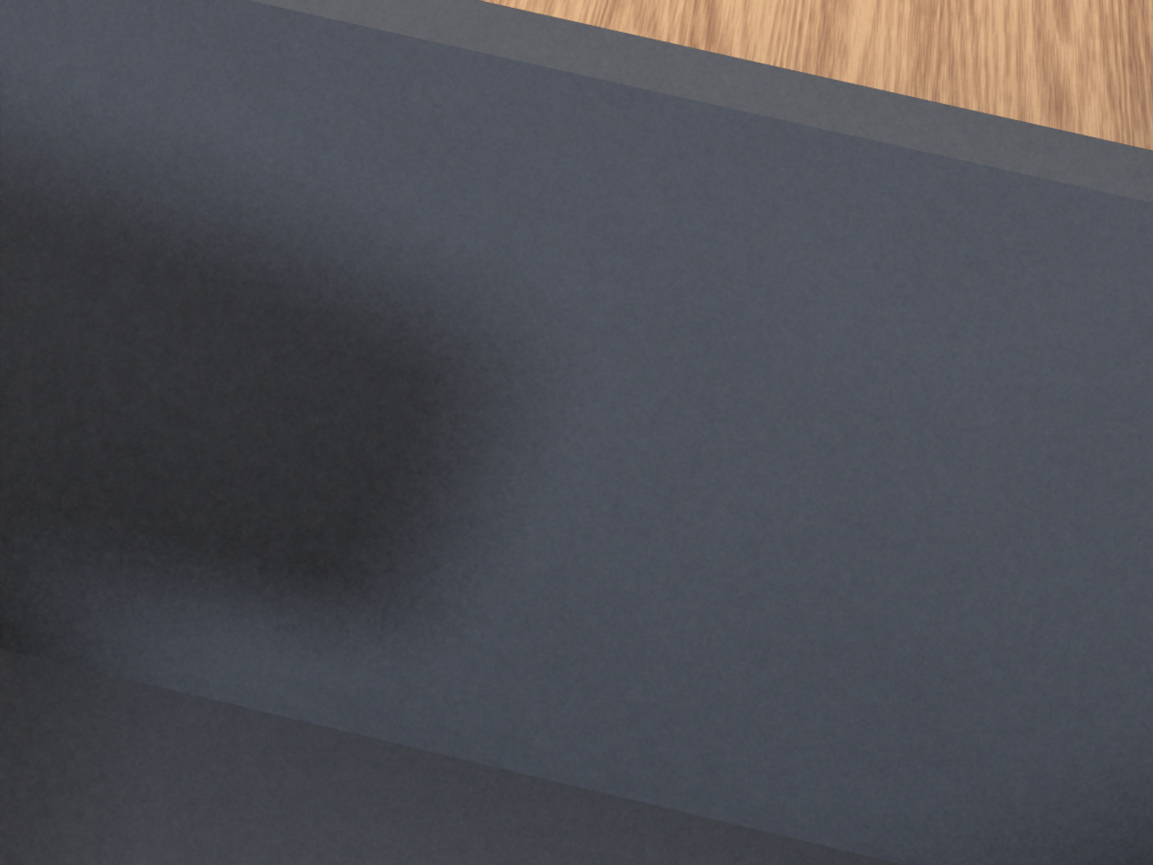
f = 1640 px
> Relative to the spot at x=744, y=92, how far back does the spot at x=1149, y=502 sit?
34 mm.
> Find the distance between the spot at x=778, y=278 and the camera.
193 mm.
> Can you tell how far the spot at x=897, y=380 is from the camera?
202 mm.
